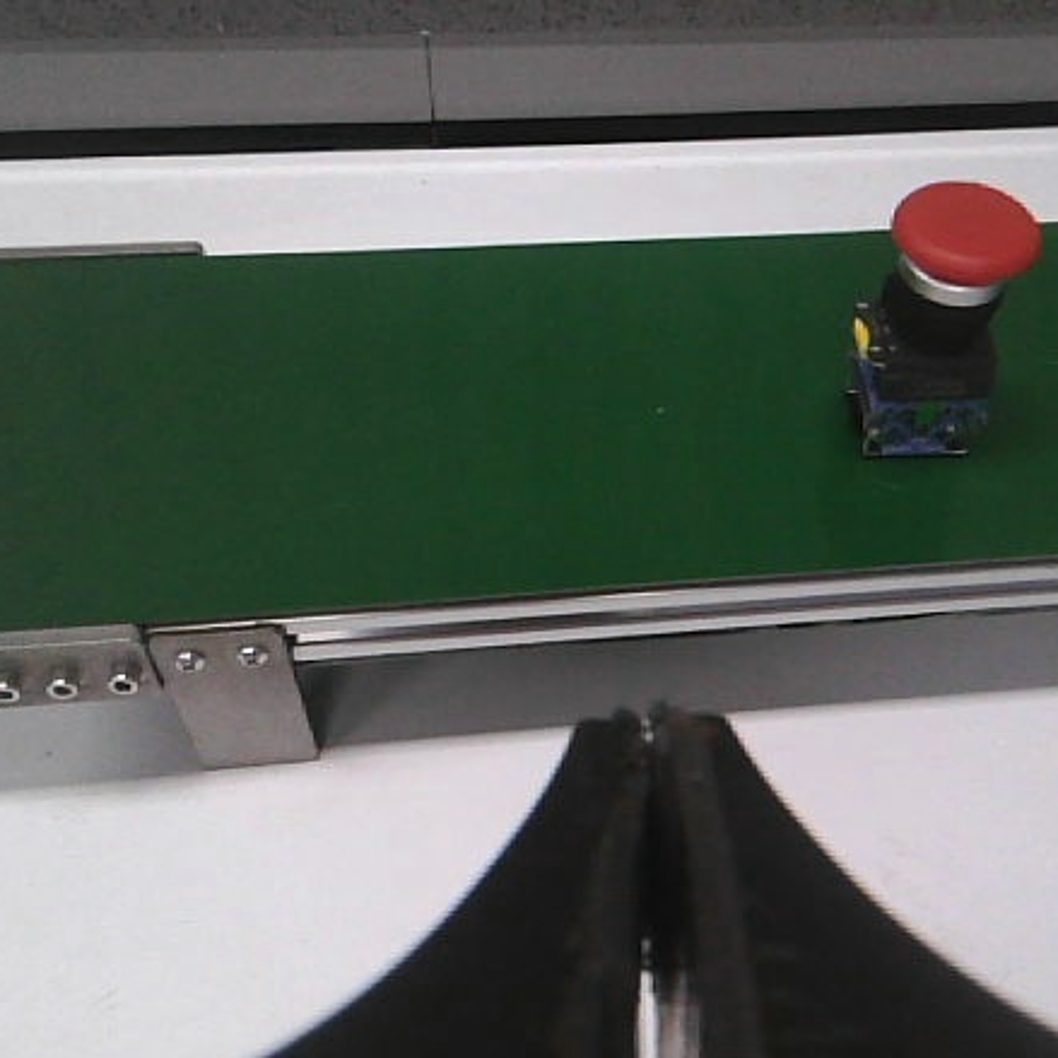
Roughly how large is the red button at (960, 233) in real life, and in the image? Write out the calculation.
Real size ≈ 3.8 cm
Edges: (892, 233), (1039, 233)
Size in the image = 1039 - 892 = 147 px
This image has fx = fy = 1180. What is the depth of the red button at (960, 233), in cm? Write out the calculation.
Distance from the camera = focal length * real size / size in the image = 1180 * 3.8 / 147 = 30.5 cm
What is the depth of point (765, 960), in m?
0.070
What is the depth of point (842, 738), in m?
0.371
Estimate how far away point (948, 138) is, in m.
0.587
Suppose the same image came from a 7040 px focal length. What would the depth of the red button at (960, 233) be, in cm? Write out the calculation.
Distance from the camera = focal length * real size / size in the image = 7040 * 3.8 / 147 = 182.0 cm
